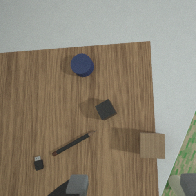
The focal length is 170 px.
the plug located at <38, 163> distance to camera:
389 mm
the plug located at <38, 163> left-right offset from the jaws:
Left by 190 mm
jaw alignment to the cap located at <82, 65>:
Left by 90 mm; up by 33 mm
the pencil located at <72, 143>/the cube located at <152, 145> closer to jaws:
The cube
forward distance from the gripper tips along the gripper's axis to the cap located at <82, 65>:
321 mm
